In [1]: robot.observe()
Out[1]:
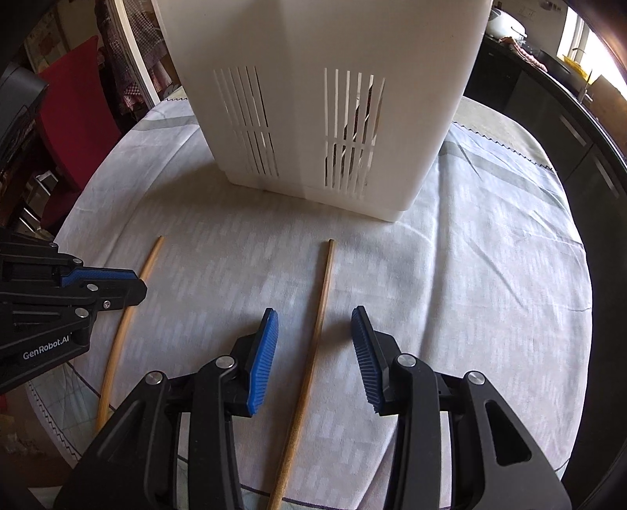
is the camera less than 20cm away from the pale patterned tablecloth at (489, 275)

Yes

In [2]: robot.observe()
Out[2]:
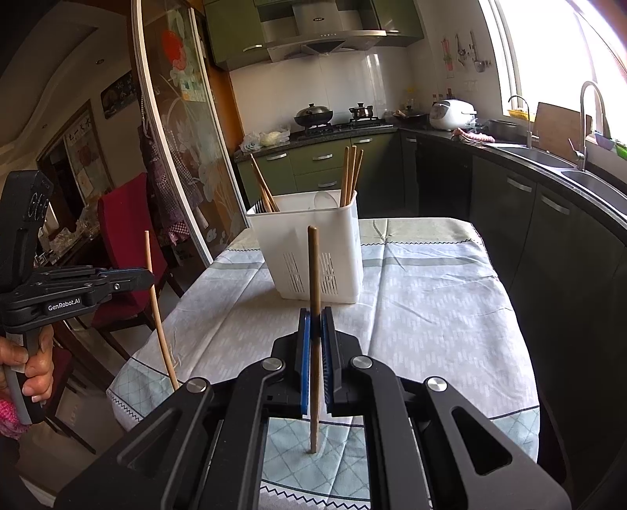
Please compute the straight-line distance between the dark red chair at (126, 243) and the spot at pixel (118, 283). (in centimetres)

99

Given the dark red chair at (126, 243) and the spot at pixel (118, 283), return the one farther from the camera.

dark red chair at (126, 243)

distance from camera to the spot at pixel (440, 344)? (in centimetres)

26

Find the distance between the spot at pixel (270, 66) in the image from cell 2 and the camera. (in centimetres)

168

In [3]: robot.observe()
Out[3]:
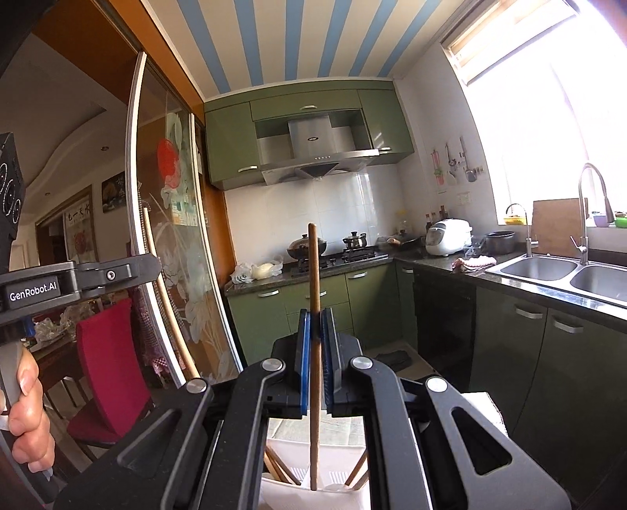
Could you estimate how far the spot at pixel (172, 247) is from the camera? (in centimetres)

104

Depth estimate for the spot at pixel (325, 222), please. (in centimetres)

223

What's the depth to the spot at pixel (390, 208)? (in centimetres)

228

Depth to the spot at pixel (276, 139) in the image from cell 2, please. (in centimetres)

180

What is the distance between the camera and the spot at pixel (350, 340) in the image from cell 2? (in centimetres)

10

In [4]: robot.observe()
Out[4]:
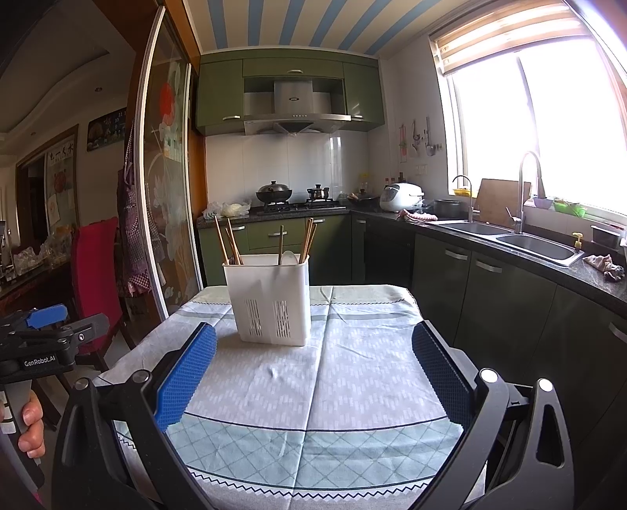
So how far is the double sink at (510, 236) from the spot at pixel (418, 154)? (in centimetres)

121

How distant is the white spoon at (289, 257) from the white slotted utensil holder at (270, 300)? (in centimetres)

8

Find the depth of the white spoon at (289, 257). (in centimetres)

43

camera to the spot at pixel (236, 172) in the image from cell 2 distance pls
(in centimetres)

173

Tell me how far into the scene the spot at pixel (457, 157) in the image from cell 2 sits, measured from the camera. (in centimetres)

98

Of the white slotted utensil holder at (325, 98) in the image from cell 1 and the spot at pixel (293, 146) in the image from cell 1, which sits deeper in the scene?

spot at pixel (293, 146) in the image from cell 1

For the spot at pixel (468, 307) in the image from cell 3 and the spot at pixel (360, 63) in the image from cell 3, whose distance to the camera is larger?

spot at pixel (360, 63) in the image from cell 3

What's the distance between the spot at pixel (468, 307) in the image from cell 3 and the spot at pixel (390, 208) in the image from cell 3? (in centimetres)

153

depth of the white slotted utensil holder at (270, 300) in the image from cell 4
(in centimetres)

40

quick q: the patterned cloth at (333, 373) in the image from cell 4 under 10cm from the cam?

No

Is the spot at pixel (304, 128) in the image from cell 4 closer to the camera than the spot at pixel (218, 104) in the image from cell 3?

No

